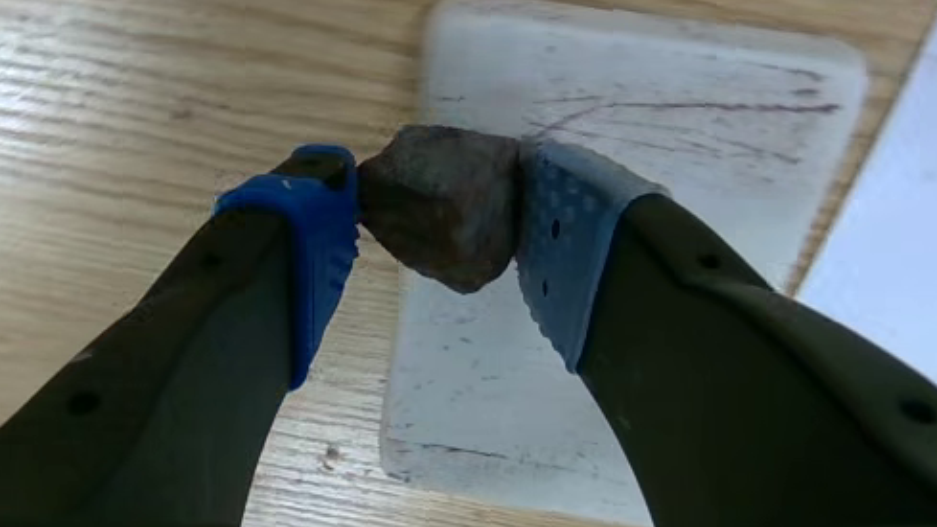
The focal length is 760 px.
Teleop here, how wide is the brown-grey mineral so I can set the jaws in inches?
1.1 in.
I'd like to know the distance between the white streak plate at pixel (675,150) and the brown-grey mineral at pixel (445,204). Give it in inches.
1.4 in.
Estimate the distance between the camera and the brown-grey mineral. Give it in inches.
4.9 in.
